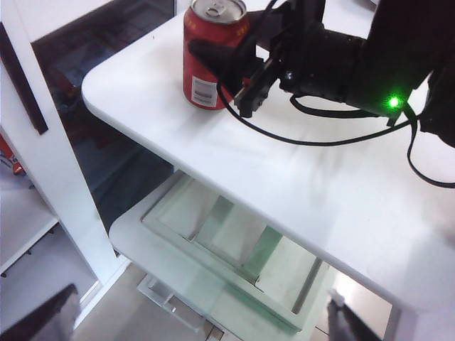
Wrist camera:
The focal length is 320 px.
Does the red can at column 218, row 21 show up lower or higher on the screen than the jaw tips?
higher
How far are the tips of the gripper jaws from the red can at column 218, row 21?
around 26.4 cm
